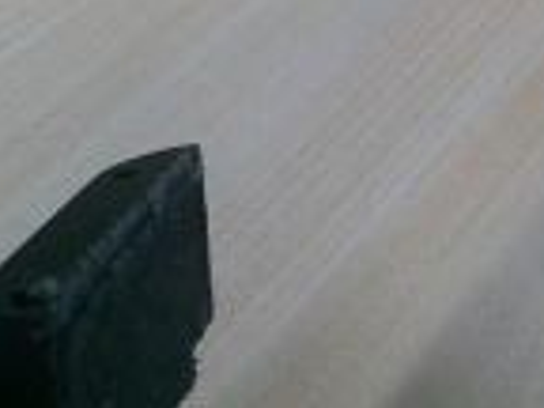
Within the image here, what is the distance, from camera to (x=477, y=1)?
17.1 centimetres

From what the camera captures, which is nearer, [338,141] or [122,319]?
[122,319]

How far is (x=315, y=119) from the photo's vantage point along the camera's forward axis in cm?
15.4

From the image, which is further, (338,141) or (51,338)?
(338,141)

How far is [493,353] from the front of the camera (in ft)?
0.45

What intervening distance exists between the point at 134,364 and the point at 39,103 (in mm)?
80

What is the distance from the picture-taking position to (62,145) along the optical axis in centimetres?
14.8

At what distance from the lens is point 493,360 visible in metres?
0.14

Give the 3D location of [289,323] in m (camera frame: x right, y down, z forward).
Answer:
(0.003, 0.019, 0.136)

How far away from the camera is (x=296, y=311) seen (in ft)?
0.45

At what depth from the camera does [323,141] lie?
0.499ft

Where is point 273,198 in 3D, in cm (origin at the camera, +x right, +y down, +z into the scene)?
(0.1, -0.1, 14.6)

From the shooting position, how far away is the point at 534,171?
153 millimetres

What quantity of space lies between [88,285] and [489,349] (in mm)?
82

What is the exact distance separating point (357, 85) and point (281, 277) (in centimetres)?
4.2

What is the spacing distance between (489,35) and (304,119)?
4.6cm

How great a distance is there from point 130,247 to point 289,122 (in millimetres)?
76

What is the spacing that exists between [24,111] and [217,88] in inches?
1.28

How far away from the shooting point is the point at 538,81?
163mm

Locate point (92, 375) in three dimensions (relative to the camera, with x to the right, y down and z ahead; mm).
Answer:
(-15, 14, 75)
